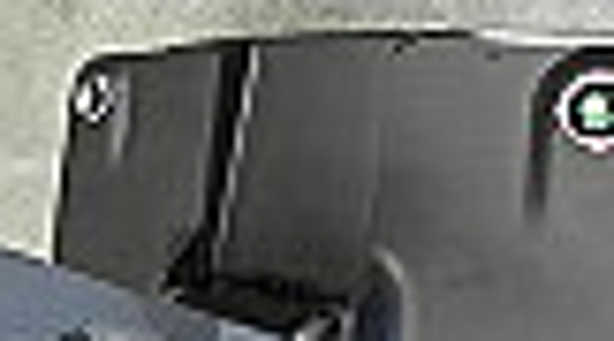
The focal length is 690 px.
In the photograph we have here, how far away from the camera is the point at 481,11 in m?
0.801

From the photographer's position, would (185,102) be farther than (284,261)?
Yes

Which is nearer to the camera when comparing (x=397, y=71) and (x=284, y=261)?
(x=397, y=71)

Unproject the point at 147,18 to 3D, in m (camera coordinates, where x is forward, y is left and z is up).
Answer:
(1.086, 0.255, 0.245)

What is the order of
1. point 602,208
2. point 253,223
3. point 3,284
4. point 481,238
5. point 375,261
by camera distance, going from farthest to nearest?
1. point 253,223
2. point 375,261
3. point 481,238
4. point 602,208
5. point 3,284

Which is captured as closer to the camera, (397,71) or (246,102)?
(397,71)

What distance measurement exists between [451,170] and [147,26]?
0.697 meters

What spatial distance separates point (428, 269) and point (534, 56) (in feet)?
0.604

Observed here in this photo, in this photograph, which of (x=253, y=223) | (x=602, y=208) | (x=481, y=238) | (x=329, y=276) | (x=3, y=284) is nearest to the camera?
(x=3, y=284)

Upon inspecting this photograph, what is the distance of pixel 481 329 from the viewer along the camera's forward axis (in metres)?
0.525

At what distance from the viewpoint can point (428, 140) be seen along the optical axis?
55.6 centimetres

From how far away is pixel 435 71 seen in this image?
55.7 centimetres

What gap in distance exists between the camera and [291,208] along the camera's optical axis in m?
0.665

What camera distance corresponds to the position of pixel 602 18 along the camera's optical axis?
2.408 feet

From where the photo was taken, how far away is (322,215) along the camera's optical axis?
2.107 feet

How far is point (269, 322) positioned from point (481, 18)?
1.481 feet

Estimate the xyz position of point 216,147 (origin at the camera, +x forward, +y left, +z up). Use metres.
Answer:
(0.695, 0.092, 0.024)

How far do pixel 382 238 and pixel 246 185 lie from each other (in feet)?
0.609

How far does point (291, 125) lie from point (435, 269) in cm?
21.7

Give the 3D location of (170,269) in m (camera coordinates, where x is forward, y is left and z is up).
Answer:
(0.669, 0.131, -0.094)

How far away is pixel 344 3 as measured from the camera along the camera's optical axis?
894mm

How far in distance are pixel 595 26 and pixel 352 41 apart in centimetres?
28.2

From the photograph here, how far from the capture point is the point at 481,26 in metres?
0.802
